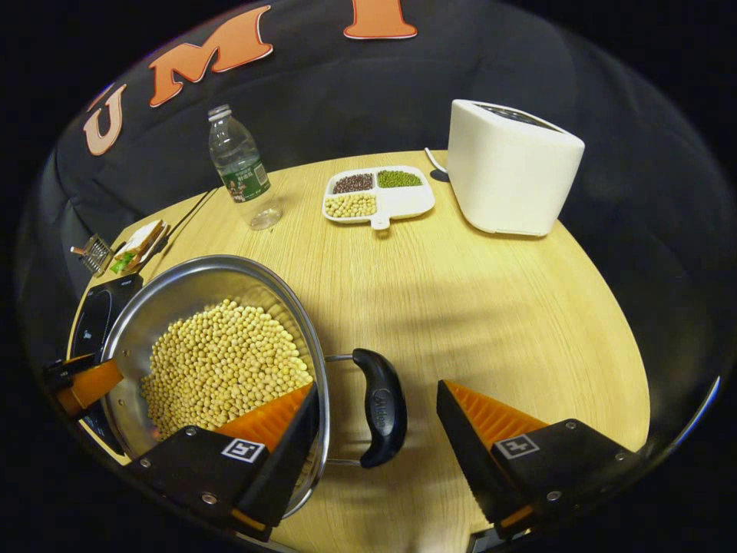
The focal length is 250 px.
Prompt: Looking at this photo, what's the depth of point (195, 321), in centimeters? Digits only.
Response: 21.3

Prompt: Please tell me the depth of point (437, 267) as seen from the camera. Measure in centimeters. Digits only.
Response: 25.0

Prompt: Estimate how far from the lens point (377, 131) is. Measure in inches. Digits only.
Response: 18.5

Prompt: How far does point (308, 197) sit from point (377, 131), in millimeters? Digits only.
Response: 270

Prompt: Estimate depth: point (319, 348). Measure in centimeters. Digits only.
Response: 12.7

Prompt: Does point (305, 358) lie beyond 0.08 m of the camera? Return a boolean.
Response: True

